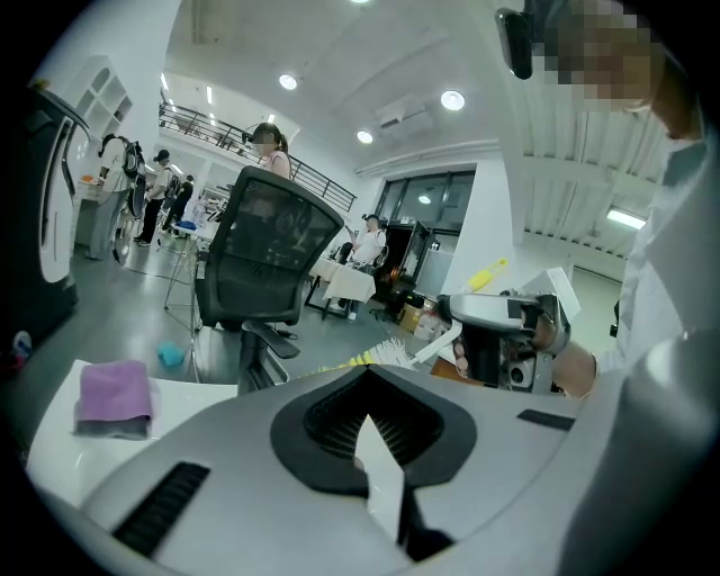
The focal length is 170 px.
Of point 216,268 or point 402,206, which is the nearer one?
point 216,268

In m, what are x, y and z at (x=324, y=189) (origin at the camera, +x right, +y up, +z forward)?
(-1.296, 3.414, 5.565)

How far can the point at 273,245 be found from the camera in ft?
2.111

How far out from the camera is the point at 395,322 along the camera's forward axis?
3480 millimetres

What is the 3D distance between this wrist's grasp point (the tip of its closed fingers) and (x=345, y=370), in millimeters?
22

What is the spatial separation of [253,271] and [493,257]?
3797mm

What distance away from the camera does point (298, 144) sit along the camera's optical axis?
14.840ft

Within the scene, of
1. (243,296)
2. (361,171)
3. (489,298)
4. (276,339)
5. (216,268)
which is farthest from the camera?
(361,171)

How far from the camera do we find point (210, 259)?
1.661 feet

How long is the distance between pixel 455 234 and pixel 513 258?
1.613 m

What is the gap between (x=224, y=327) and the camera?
1.058 m

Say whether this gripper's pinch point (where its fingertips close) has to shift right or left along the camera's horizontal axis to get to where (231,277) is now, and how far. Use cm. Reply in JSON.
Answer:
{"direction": "left", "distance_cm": 52.4}

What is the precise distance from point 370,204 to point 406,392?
6.464m

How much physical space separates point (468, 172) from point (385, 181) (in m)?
2.998

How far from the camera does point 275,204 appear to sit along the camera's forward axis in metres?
0.532

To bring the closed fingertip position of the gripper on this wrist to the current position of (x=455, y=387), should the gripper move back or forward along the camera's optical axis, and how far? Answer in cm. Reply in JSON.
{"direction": "back", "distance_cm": 4.1}

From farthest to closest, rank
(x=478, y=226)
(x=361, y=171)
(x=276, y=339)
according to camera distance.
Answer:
(x=361, y=171) → (x=478, y=226) → (x=276, y=339)

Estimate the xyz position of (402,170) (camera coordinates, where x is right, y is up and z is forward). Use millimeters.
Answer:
(1370, 3792, 4939)

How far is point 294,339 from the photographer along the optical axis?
4.686 ft

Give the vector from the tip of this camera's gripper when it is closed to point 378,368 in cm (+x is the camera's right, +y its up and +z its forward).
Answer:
(0.3, 0.3, -1.4)

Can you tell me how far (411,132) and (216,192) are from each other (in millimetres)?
5620

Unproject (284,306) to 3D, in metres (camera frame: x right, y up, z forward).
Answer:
(-0.377, -0.108, 0.792)

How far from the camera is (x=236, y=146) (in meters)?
3.368

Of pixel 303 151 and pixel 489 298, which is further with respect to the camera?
pixel 303 151

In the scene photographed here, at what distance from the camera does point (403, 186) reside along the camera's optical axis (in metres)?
5.302

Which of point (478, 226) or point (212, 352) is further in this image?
point (478, 226)

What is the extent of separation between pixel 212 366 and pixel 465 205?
5270 millimetres
